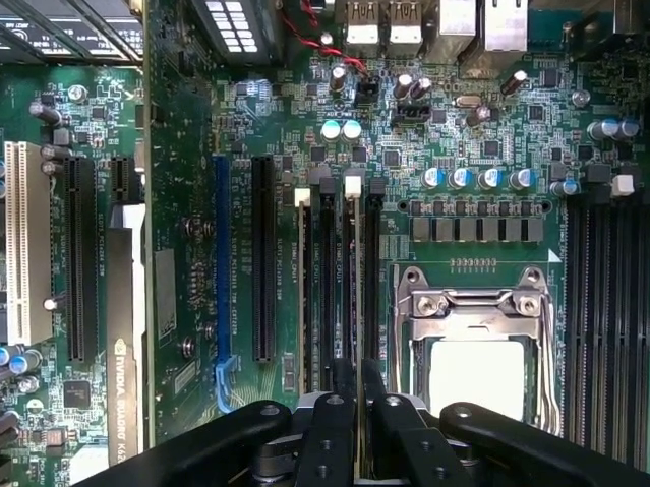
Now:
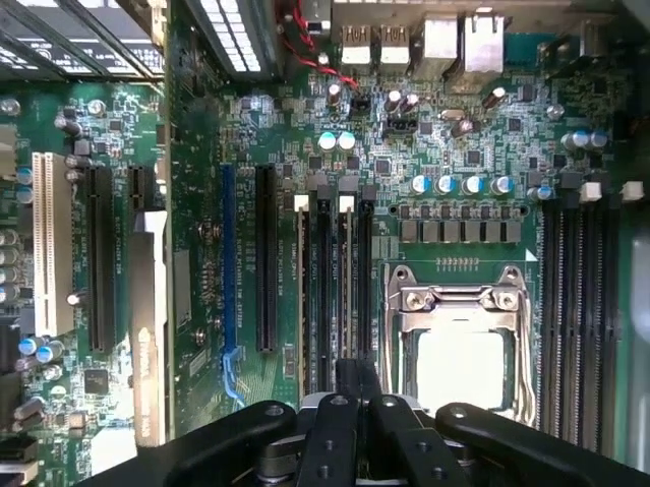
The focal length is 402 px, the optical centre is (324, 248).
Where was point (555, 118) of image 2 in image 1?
[581, 105]
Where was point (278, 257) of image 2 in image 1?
[276, 258]
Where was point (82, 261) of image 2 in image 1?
[62, 262]
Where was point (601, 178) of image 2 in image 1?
[631, 171]
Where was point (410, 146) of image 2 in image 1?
[422, 136]
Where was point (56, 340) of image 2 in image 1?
[32, 348]
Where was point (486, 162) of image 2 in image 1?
[505, 153]
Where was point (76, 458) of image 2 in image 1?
[55, 478]
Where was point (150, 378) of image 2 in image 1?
[126, 397]
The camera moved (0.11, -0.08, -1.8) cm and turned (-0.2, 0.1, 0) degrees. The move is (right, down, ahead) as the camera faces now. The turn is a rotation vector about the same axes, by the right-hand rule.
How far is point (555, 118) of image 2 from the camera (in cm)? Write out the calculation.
In image 1: (581, 105)
Lens distortion: small
Corrected for the turn = (581, 105) rotated by (0.2, -0.1, 0) degrees = (580, 104)
Disparity in x = 580 - 555 = 25 px
Pixels from centre = 580 - 324 = 256 px
Depth = (focal length * move right - pixels from centre * move ahead) / disparity = (402 * 0.11 - 256 * (-1.8)) / 25 = (44.22 - (-460.8)) / 25 = 505.02 / 25 = 20.2 cm
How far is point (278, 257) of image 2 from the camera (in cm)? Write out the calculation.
In image 1: (276, 258)
Lens distortion: small
Corrected for the turn = (276, 258) rotated by (0.2, -0.1, 0) degrees = (275, 257)
Disparity in x = 275 - 278 = -3 px, too small to triangulate
Depth ~ 20.0 cm
